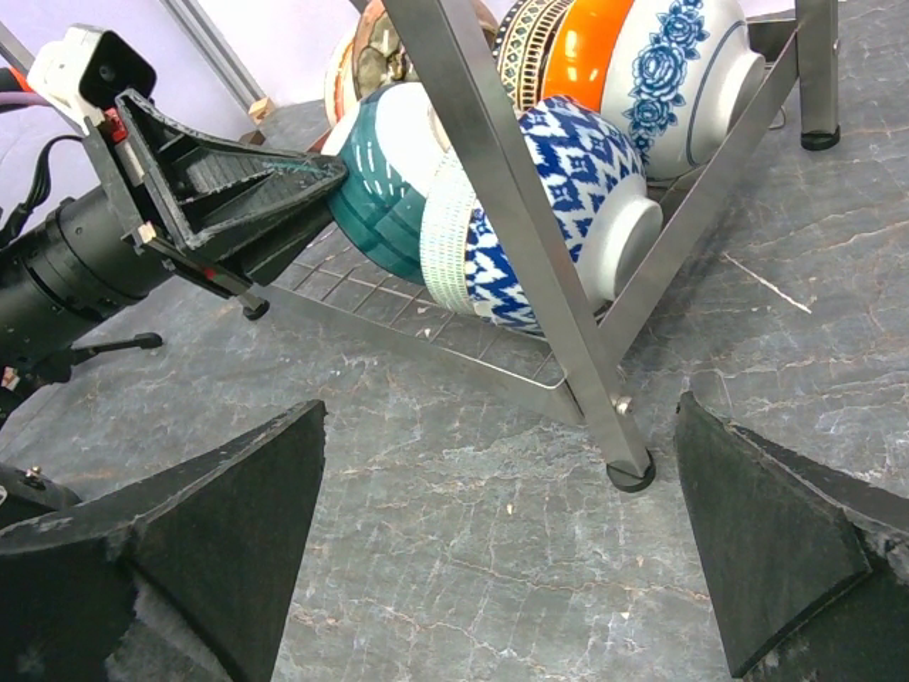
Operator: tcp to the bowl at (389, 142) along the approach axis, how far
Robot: 7.2 in ahead.
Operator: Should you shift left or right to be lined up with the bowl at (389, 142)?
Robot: Left, no doubt.
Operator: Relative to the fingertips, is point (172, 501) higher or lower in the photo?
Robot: In the photo, point (172, 501) appears lower than the fingertips.
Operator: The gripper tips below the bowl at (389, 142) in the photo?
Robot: Yes.
